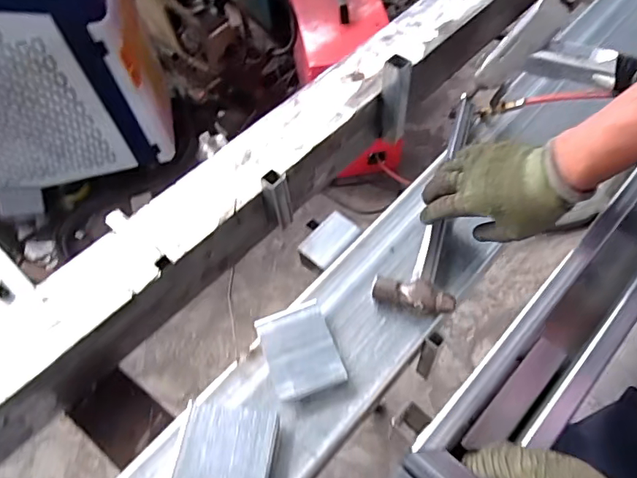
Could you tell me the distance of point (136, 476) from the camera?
20.62 inches

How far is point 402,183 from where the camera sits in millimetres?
1553

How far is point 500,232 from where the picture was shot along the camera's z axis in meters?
0.55

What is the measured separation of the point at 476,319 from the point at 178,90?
1.28 meters

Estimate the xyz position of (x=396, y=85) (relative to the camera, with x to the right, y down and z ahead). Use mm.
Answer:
(115, -227, 739)

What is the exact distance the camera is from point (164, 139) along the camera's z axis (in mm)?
1481

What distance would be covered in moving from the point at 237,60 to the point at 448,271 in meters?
1.22

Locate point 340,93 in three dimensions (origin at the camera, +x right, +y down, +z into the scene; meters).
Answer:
(0.032, -0.217, 0.749)

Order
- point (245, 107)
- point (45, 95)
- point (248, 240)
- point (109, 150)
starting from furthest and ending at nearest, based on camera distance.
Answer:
point (245, 107), point (109, 150), point (45, 95), point (248, 240)

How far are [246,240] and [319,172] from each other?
0.480 feet

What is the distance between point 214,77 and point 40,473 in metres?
1.22

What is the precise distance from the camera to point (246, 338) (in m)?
1.33

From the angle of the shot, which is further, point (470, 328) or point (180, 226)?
point (470, 328)

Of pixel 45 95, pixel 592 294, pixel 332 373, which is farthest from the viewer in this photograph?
pixel 45 95

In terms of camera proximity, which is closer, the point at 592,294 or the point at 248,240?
the point at 592,294

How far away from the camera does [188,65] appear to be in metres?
1.70

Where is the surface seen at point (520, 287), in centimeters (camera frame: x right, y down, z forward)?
(55.0, 13.2, 134.9)

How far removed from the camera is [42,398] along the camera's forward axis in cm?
58.2

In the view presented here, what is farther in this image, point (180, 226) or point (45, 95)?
point (45, 95)

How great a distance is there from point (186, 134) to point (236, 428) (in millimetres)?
1286

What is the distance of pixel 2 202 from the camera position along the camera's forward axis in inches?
56.09

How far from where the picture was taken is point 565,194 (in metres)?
0.48

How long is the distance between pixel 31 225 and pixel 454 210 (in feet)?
4.60
